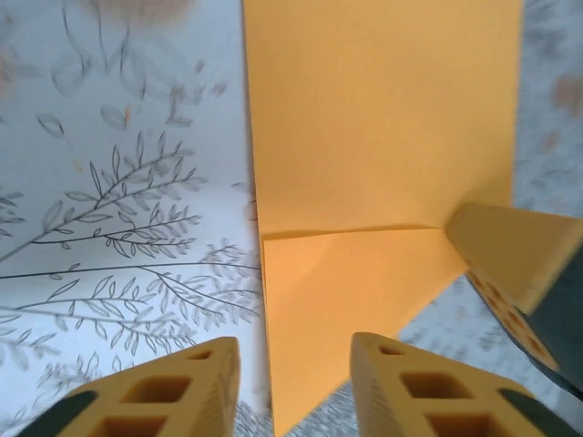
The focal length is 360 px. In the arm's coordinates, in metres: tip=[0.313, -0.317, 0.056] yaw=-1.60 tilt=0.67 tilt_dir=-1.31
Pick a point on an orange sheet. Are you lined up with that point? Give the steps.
Orange sheet: at (383, 99)
Where the gripper would land, going straight down: (211, 285)
Offset right in the picture ≈ 0.084 m
Offset up in the picture ≈ 0.066 m
Picture right, in the arm's axes = (cos(yaw), sin(yaw)) = (cos(-1.60), sin(-1.60)) = (-0.029, -1.000)
Picture up, in the arm's axes = (-sin(yaw), cos(yaw)) = (1.000, -0.029)
Move = offset right · picture right + offset up · picture up = 0.084 · (-0.029, -1.000) + 0.066 · (1.000, -0.029) = (0.064, -0.086) m
New position = tip + move = (0.313, -0.317) + (0.064, -0.086) = (0.377, -0.403) m
Length of the move = √(0.064² + (-0.086)²) = 0.107 m
Lined up (within 0.02 m)? 0.107 ≥ 0.02, so no
